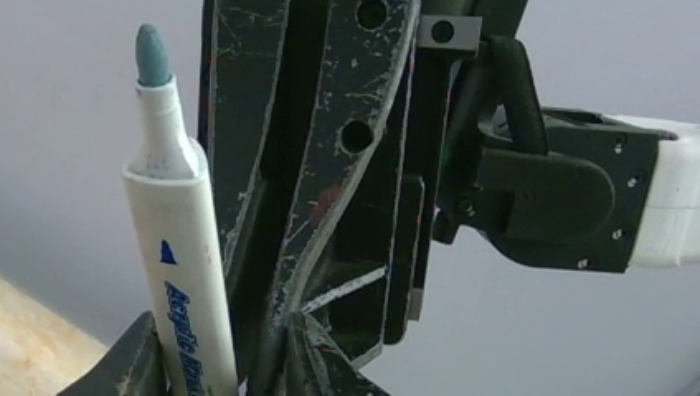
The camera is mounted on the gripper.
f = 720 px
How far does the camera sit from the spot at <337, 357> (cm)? 11.5
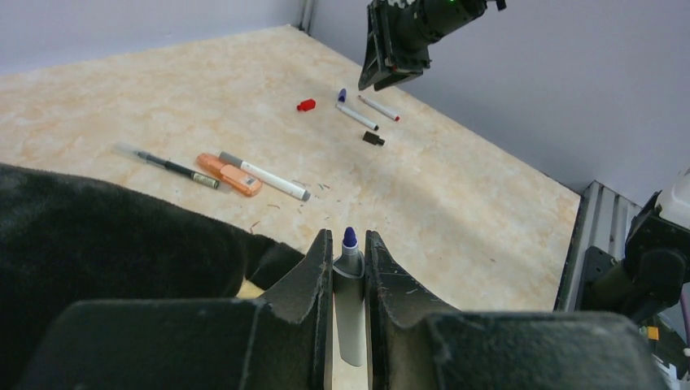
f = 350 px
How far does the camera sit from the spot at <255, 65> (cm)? 62.7
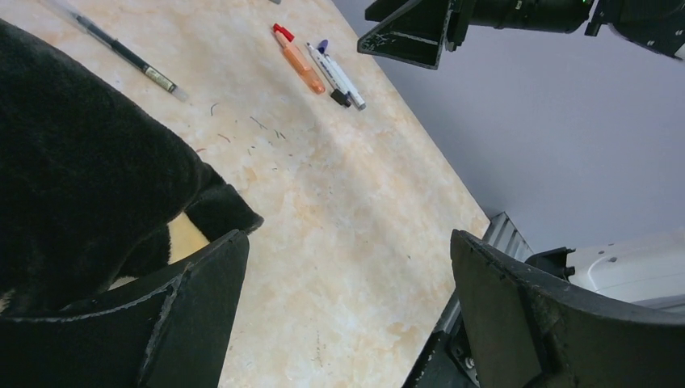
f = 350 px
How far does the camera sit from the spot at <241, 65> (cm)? 44.3
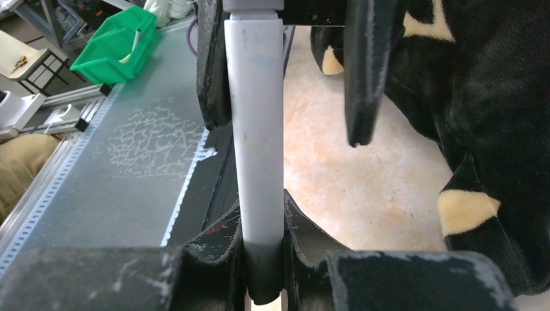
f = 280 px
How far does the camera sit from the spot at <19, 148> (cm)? 69.8
